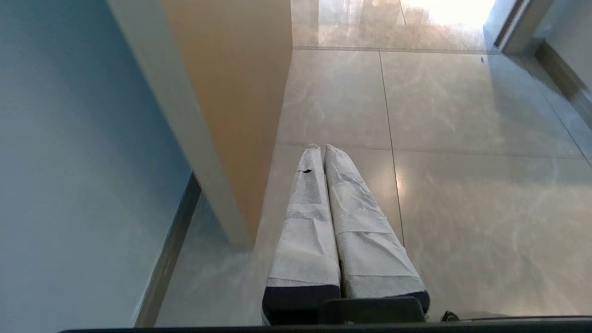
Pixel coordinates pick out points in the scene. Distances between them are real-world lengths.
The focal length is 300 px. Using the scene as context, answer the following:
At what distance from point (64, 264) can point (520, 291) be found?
3.091ft

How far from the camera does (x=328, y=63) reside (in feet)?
4.421

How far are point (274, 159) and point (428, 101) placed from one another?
2.117 feet

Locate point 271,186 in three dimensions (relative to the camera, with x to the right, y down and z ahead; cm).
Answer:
(-7.2, 4.4, 94.0)

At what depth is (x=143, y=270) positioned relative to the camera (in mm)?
678

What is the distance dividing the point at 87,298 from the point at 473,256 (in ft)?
2.815

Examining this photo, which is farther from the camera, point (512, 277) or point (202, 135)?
point (512, 277)

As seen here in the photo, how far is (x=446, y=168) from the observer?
37.75 inches

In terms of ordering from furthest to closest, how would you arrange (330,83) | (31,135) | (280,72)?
(330,83)
(280,72)
(31,135)

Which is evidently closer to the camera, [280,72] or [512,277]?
[512,277]

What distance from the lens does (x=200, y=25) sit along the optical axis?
404mm

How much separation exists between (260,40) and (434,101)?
2.450 ft

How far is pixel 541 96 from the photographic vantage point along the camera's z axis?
1.157 meters

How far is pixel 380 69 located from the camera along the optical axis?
1.302 metres

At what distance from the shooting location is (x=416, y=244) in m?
0.805

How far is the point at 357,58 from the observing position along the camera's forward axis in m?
1.360

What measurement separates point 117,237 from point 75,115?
24.4 cm

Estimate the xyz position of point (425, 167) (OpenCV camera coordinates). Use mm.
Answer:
(415, -14, 962)

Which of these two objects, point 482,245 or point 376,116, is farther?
point 376,116

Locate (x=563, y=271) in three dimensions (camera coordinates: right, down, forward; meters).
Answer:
(0.667, 0.246, 0.747)

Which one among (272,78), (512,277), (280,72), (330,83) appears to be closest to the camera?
(512,277)

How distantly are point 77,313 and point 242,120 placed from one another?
44.1 cm

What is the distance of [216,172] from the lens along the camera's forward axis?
0.532 metres
